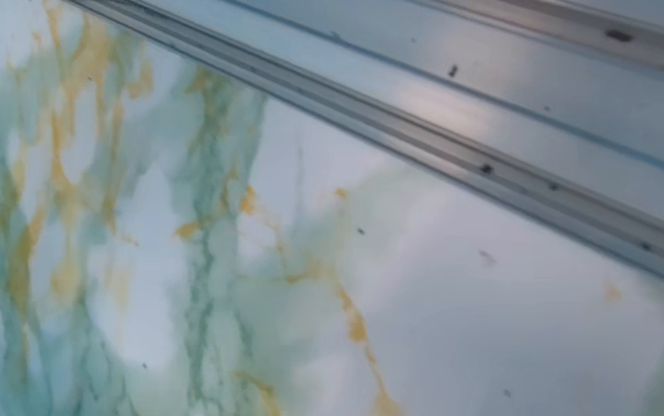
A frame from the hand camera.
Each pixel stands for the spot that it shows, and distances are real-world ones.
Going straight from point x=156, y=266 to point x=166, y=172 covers 1.0 inches.
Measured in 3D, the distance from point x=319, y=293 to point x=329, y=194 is 0.9 inches.
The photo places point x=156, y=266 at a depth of 5.2 inches.
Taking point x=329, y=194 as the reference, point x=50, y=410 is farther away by 1.2 inches.
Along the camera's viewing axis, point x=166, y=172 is 5.2 inches out.
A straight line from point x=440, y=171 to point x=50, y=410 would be 6.0 inches long.
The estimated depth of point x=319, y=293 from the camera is 4.6 inches.
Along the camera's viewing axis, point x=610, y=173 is 4.0 inches out.
